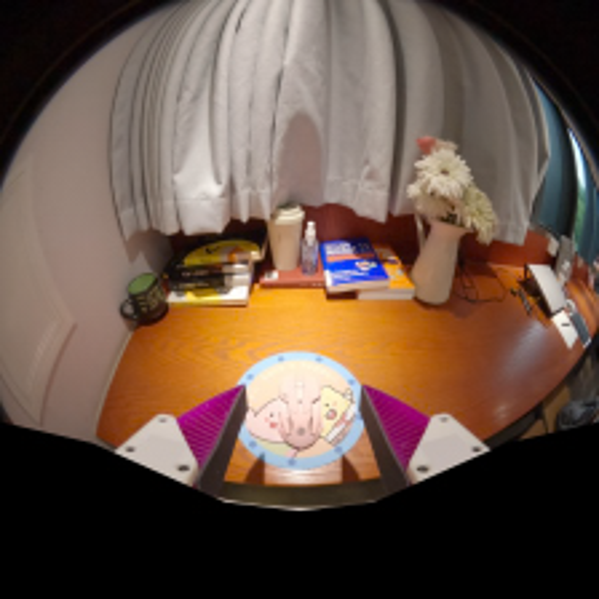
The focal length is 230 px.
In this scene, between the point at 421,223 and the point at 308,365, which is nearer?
the point at 308,365

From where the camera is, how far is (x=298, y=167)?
1.465ft

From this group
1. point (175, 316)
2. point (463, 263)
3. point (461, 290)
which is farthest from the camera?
point (463, 263)

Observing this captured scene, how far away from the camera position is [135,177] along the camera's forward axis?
37.4 centimetres

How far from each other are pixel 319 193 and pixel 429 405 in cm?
51.7

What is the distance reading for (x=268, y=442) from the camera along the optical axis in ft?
0.984

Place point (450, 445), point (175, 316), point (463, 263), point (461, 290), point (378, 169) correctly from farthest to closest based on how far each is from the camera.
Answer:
1. point (463, 263)
2. point (461, 290)
3. point (175, 316)
4. point (378, 169)
5. point (450, 445)

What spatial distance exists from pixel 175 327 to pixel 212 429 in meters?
0.454

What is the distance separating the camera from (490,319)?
0.477 metres

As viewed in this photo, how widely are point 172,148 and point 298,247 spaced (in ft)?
1.231

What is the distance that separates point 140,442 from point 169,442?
0.015 metres

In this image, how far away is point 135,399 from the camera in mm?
332

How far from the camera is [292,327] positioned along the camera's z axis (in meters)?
0.485

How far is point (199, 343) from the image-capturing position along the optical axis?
17.66 inches

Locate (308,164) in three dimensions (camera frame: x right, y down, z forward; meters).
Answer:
(0.020, -0.294, 0.453)

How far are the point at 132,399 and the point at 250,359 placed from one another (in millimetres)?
261

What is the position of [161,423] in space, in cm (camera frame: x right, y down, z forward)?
(-6.8, 6.2, 8.8)

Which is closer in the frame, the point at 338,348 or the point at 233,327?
the point at 338,348

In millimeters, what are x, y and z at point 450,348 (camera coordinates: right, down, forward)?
(325, 108, 421)

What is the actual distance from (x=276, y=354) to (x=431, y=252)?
0.417 meters

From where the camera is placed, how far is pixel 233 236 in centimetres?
62.0

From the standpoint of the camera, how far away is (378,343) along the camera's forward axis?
0.445 m

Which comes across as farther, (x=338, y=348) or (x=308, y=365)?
(x=338, y=348)
